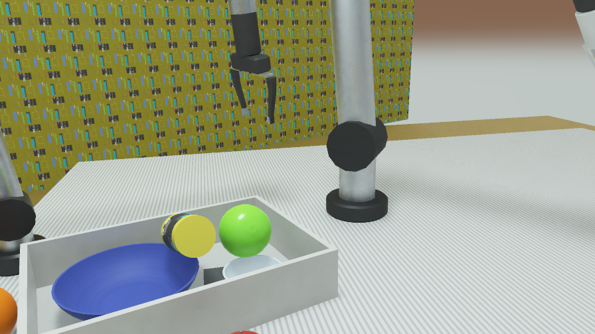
Distance of the bowl @ (123, 279) from the lens? [cm]
Answer:
66.9 cm
Distance of the bottle @ (188, 234) from the lens? [cm]
Answer:
59.7 cm
Distance of the point at (329, 187) from the lens? [cm]
Answer:
109.2 cm
